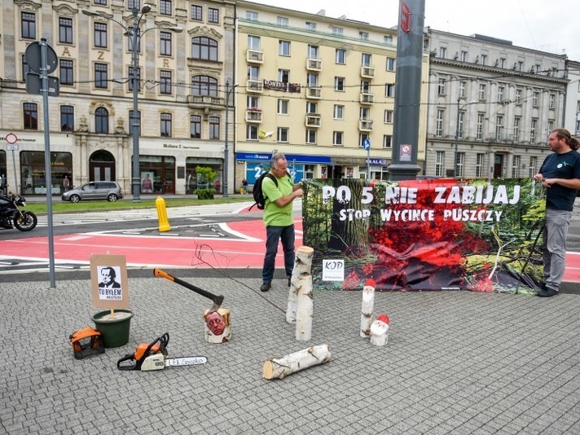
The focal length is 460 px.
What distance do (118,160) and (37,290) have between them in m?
36.5

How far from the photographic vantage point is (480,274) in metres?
6.58

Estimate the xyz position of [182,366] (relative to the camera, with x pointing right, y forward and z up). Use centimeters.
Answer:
(-93, 400, -129)

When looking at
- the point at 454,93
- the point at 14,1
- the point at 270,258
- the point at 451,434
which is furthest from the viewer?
the point at 454,93

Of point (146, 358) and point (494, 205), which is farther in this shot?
point (494, 205)

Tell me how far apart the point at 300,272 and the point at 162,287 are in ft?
8.78

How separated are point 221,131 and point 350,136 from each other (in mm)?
14604

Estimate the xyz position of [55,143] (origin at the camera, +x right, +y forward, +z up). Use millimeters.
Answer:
(-19352, 38445, 6095)

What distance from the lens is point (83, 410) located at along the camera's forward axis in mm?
3251

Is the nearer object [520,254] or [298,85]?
[520,254]

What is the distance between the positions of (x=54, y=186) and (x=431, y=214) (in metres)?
39.1

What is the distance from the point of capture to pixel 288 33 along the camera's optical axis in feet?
153

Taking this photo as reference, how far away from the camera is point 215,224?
15477 millimetres

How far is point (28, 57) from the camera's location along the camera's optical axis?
6.18 meters

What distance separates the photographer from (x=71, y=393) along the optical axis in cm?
349

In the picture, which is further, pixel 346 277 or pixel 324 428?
pixel 346 277

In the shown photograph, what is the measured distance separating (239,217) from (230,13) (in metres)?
32.1

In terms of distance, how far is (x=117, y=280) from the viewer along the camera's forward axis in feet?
14.9

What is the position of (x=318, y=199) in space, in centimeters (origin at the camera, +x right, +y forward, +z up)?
(41, 658, 25)

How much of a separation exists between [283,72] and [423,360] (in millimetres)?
45862

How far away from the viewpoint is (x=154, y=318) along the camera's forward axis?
5.23m

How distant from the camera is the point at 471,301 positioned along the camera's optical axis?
237 inches

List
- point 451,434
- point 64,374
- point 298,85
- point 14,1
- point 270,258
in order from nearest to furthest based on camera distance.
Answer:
point 451,434 < point 64,374 < point 270,258 < point 14,1 < point 298,85
